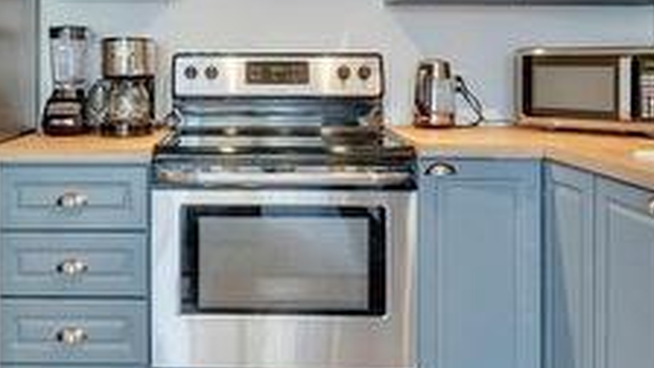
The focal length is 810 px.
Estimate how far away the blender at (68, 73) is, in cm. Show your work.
Endpoints: (66, 24), (64, 135)
Physical size ≈ 37.4 cm
Apparent size = √((66 − 64)² + (135 − 24)²) = 111 px
Depth = focal length × physical size ÷ apparent size = 810 × 37.4 ÷ 111 = 272.9 cm
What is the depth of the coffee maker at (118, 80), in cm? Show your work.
Endpoints: (122, 36), (122, 136)
Physical size ≈ 33.5 cm
Apparent size = 136 − 36 = 100 px
Depth = focal length × physical size ÷ apparent size = 810 × 33.5 ÷ 100 = 271.4 cm
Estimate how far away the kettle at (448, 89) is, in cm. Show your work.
Endpoints: (412, 104), (481, 104)
Physical size ≈ 23.3 cm
Apparent size = 481 − 412 = 69 px
Depth = focal length × physical size ÷ apparent size = 810 × 23.3 ÷ 69 = 273.5 cm
